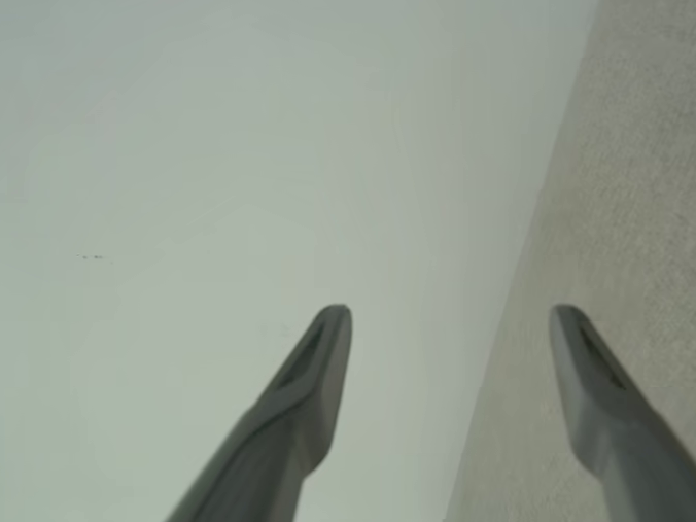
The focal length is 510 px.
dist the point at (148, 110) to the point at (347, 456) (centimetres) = 60.3
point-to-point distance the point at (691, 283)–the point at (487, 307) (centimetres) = 52.8
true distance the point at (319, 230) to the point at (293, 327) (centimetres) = 16.2
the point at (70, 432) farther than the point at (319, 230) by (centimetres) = 22.3
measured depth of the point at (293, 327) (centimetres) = 74.8
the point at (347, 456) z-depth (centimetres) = 86.7
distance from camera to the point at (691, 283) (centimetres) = 17.6
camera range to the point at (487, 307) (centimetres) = 69.8
